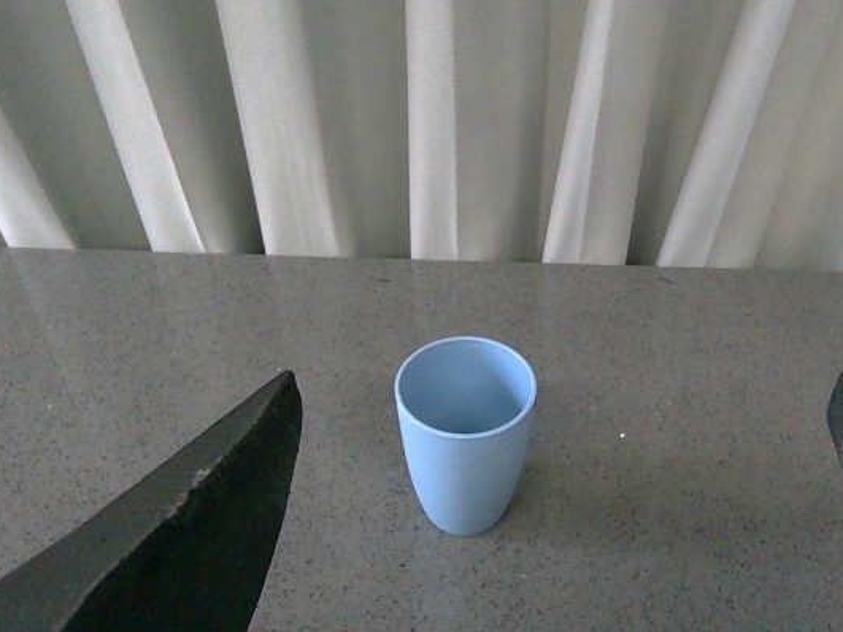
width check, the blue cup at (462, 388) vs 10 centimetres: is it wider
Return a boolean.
False
